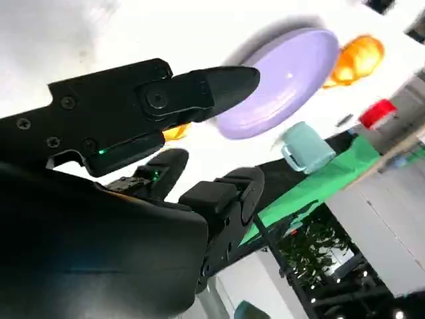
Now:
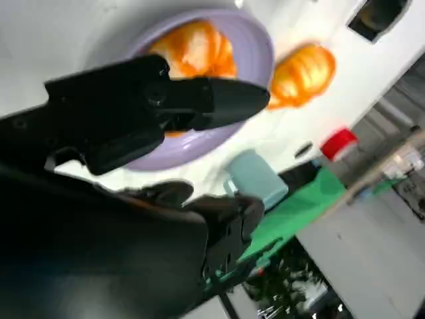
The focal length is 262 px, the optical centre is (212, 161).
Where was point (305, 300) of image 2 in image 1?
[331, 264]
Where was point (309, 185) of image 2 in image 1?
[345, 152]
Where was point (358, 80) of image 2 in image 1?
[401, 57]
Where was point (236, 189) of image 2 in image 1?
[290, 153]
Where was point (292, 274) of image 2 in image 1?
[318, 241]
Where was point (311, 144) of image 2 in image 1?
[350, 116]
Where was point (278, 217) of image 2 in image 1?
[316, 181]
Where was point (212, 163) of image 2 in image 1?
[272, 133]
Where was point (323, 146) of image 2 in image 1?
[361, 117]
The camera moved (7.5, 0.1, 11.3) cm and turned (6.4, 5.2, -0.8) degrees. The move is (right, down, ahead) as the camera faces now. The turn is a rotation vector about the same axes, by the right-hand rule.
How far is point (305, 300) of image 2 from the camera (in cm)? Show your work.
In image 1: (331, 264)
Lens distortion: small
With the camera's turn undone = (331, 264) rotated by (-6.4, -5.2, 0.8) degrees = (307, 296)
Disparity in y = 296 - 300 = -4 px, too small to triangulate
Estimated depth ~ 337.2 cm
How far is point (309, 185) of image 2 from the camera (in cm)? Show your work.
In image 1: (345, 152)
Lens distortion: small
With the camera's turn undone = (345, 152) rotated by (-6.4, -5.2, 0.8) degrees = (317, 183)
Disparity in x = 317 - 309 = 8 px, too small to triangulate
Estimated depth ~ 96.5 cm
